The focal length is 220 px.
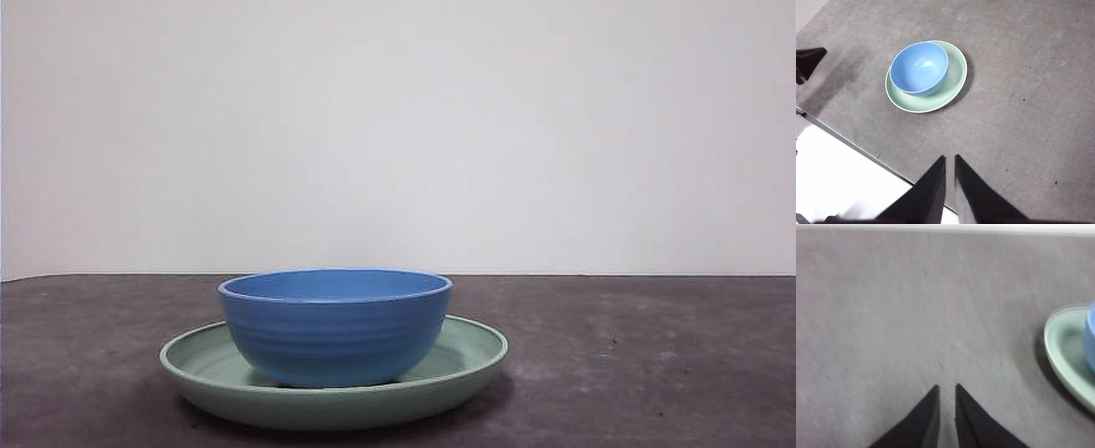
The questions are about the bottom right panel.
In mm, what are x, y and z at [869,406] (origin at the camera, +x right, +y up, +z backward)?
(-74, -68, -219)

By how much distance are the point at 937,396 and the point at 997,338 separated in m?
0.218

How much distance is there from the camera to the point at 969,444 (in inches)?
3.26

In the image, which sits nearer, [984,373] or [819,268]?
[984,373]

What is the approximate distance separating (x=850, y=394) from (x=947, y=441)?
0.353 ft

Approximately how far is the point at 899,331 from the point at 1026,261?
14.93 inches

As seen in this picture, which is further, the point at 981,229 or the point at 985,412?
the point at 981,229

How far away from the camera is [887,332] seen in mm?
304

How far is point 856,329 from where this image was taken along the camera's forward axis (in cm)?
30.5

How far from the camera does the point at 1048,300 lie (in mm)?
397

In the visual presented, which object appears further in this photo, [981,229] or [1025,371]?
[981,229]

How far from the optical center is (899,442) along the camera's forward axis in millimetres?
72

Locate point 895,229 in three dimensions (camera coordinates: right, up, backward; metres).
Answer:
(-0.144, 0.309, -0.653)

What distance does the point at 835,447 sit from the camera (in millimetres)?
188

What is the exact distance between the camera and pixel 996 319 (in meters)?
0.344

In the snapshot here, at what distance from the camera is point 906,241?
0.582m

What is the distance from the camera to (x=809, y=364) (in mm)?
254

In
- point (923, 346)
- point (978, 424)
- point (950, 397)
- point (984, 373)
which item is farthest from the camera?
point (923, 346)

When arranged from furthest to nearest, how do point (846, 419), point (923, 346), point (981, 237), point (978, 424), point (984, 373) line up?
point (981, 237), point (923, 346), point (984, 373), point (846, 419), point (978, 424)

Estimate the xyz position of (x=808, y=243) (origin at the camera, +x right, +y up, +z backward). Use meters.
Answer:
(-0.323, 0.218, -0.532)

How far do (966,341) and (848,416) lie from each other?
0.163 meters

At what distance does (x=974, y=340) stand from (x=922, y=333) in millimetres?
72

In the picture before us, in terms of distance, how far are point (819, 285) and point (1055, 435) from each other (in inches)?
15.97
